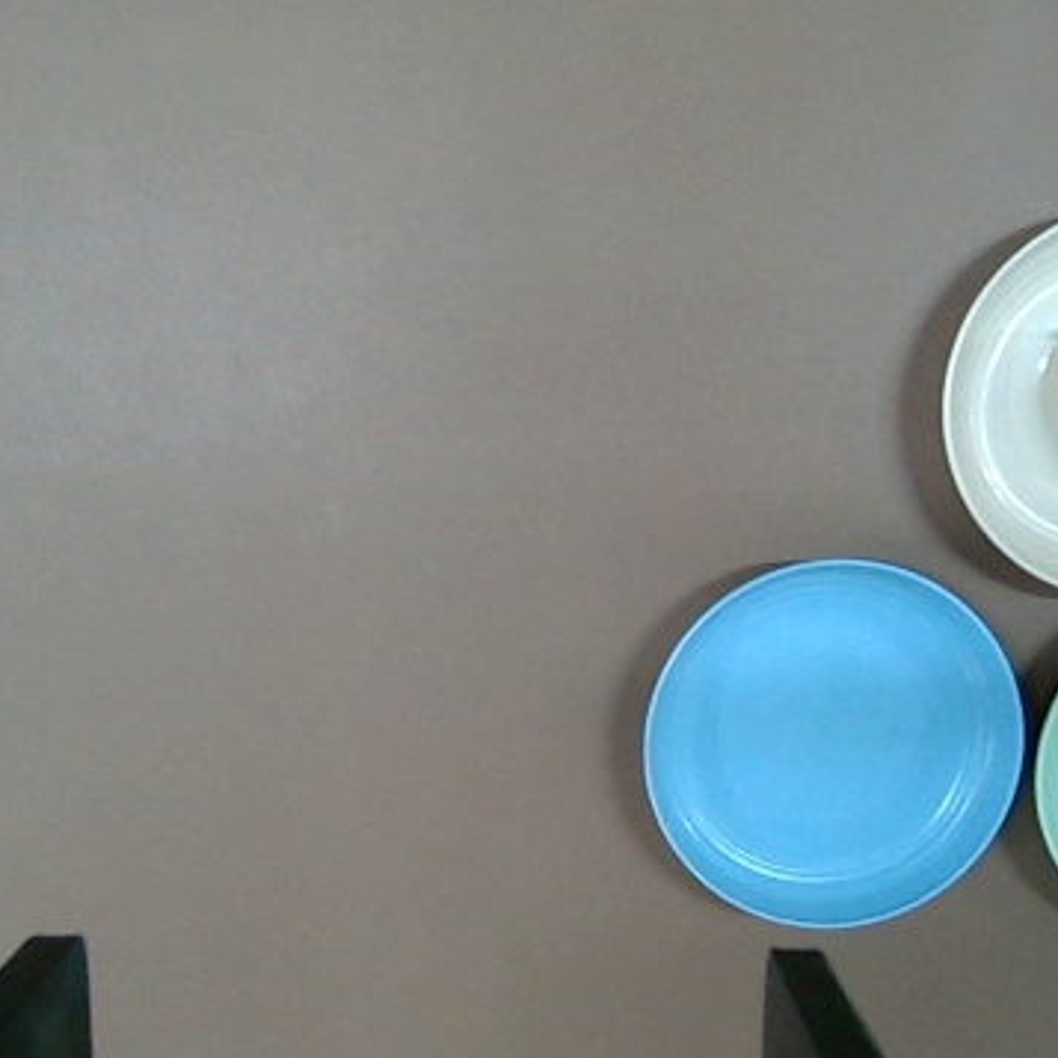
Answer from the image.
Edge to edge, how wide is the blue plate at [837, 718]? No need to be exact.
Around 20 cm.

